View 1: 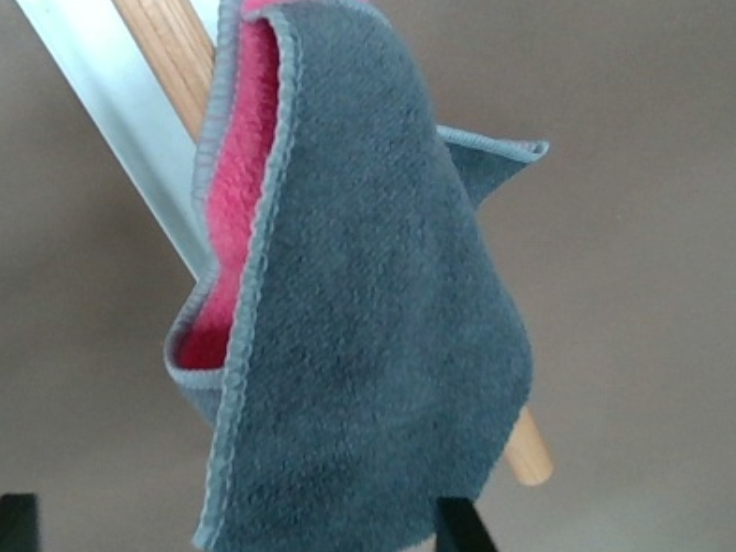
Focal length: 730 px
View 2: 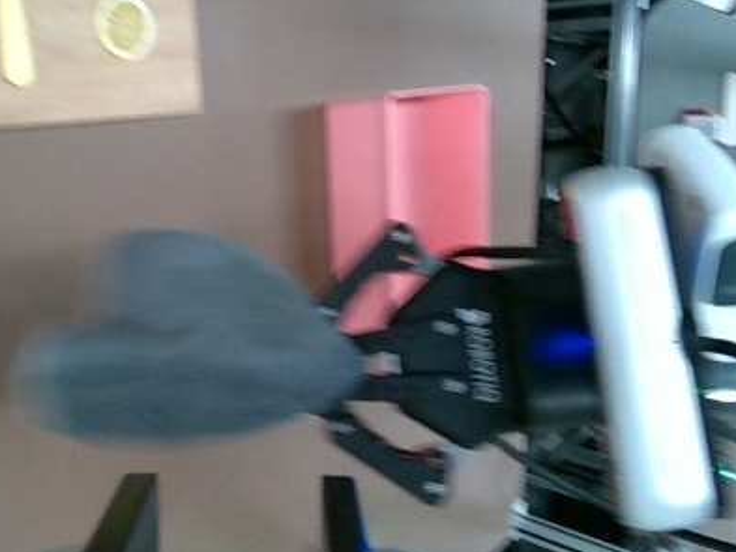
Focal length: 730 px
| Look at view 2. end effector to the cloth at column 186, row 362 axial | 6 inches |
